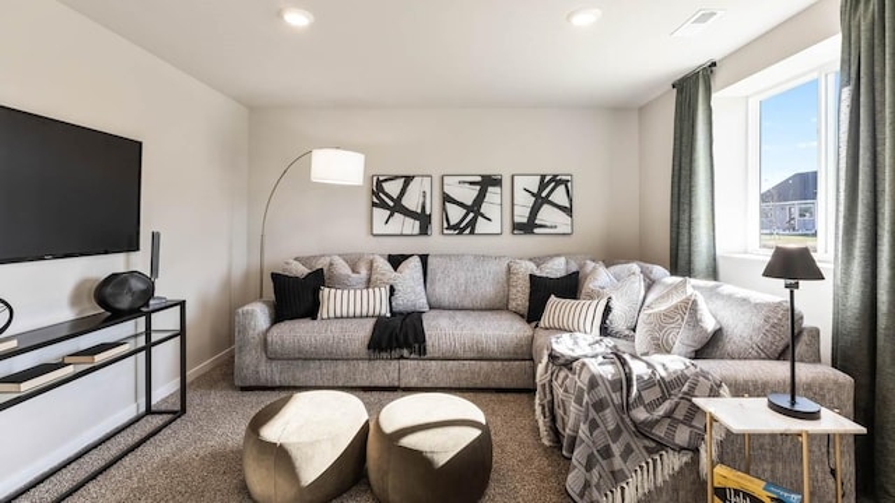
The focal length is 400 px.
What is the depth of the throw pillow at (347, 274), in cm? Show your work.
Edges: (324, 272), (368, 272)
True span ≈ 37.7 cm
Span in the image = 368 - 324 = 44 px
Distance = focal length · true span / span in the image = 400 · 37.7 / 44 = 342.7 cm
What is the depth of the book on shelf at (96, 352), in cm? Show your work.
Edges: (68, 363), (128, 343)
True span ≈ 32.2 cm
Span in the image = √((128 - 68)² + (363 - 343)²) = 63 px
Distance = focal length · true span / span in the image = 400 · 32.2 / 63 = 204.4 cm
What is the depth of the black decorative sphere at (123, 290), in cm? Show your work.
Edges: (93, 293), (154, 293)
True span ≈ 33.5 cm
Span in the image = 154 - 93 = 61 px
Distance = focal length · true span / span in the image = 400 · 33.5 / 61 = 219.7 cm
